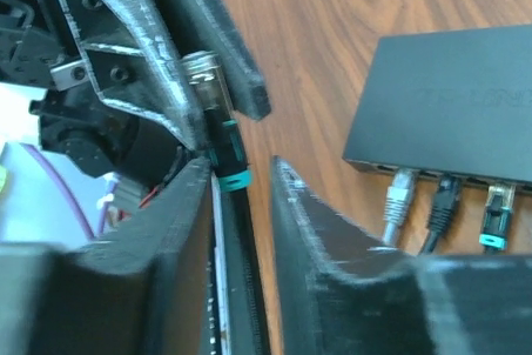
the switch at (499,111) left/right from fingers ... Right by 15 cm
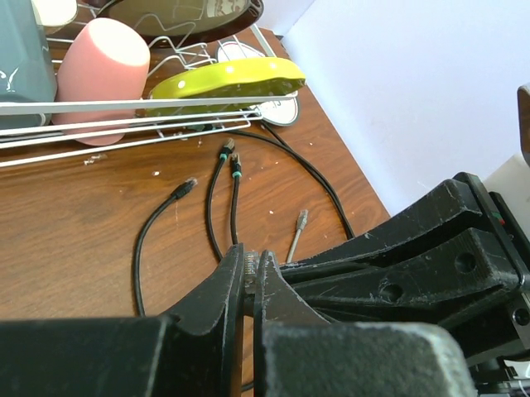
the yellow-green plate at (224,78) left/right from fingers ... Left by 3 cm
